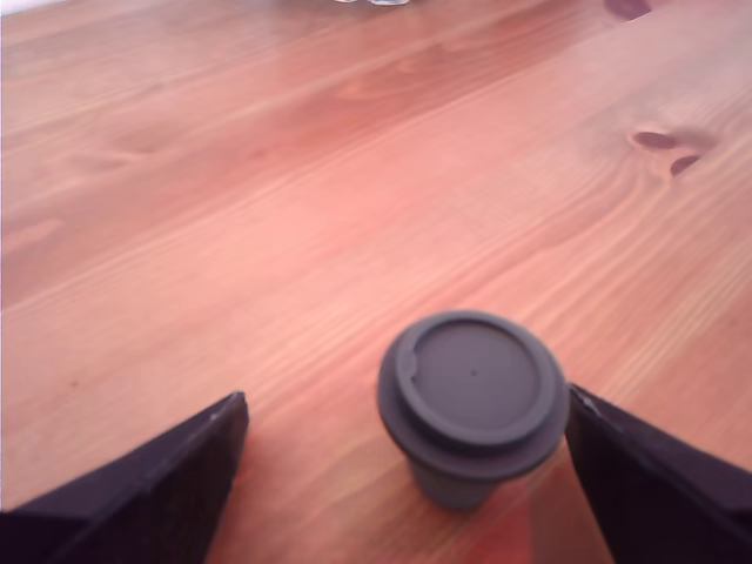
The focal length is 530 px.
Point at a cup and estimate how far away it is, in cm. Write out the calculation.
Position in the image: (474, 398)
Opposite edges: (418, 322), (521, 473)
Span in pixels = sqrt((521 - 418)^2 + (473 - 322)^2) = 183 px
True span: about 3.3 cm
Depth = focal length * true span / span in pixels = 530 * 3.3 / 183 = 9.6 cm
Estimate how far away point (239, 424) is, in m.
0.123
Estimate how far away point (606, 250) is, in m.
0.177
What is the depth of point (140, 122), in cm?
23.2
